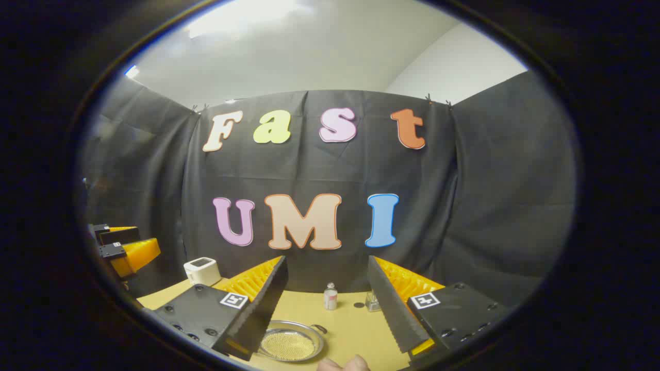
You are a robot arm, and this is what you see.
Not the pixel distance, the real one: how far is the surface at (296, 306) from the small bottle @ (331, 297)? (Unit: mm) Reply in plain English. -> In the real scene, the surface at (296, 306) and the small bottle @ (331, 297) are separated by 217 mm, point to point.
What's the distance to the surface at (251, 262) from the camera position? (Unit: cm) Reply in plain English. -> The surface at (251, 262) has a depth from the camera of 75.8 cm.
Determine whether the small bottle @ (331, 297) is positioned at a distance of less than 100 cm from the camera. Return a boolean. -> true
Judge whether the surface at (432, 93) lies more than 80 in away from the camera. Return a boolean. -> false
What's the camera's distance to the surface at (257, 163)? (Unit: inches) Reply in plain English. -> Along the camera's viewing axis, the surface at (257, 163) is 31.5 in out.
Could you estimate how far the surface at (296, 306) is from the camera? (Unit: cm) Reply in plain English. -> The distance from the camera to the surface at (296, 306) is 61.7 cm.
